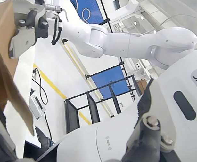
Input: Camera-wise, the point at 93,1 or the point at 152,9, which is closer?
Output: the point at 93,1
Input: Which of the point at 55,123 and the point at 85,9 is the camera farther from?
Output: the point at 85,9
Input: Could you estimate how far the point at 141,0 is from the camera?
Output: about 5.61 metres
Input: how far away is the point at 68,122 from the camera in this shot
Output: about 2.18 metres
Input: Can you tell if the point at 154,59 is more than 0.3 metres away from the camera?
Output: yes
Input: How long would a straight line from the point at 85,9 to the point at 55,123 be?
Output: about 2.27 metres
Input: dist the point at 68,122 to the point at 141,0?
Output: about 5.28 metres
